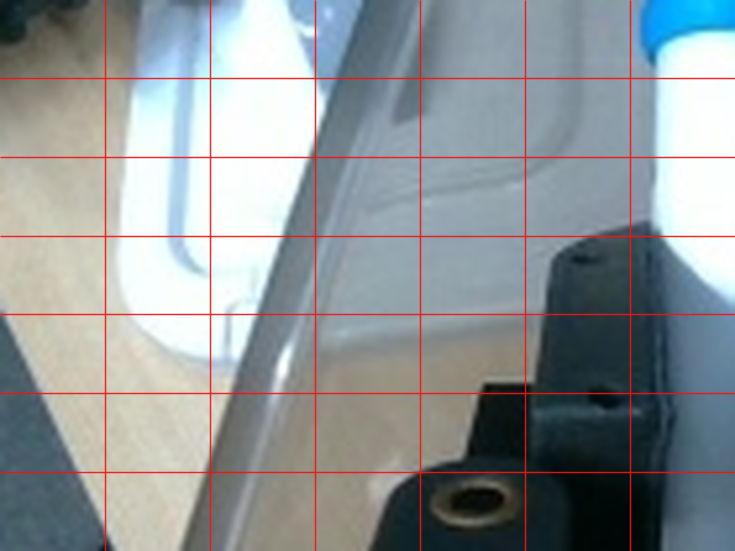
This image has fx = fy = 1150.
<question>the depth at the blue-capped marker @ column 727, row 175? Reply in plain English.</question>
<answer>That's 9.8 cm.</answer>
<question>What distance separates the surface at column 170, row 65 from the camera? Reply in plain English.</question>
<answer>I'd say 35.4 cm.</answer>
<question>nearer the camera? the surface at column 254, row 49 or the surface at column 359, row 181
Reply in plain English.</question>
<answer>The surface at column 359, row 181 is closest.</answer>
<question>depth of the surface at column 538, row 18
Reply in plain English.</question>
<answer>I'd say 29.8 cm.</answer>
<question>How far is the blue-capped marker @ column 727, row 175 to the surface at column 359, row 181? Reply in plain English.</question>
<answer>I get 6.8 cm.</answer>
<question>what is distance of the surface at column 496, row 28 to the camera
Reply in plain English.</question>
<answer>30.3 cm, roughly.</answer>
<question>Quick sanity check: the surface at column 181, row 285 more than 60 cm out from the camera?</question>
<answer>nope</answer>
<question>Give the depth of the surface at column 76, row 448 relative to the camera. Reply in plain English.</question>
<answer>33.6 cm.</answer>
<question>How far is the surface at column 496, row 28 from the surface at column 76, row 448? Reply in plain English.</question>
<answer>About 16.2 cm apart.</answer>
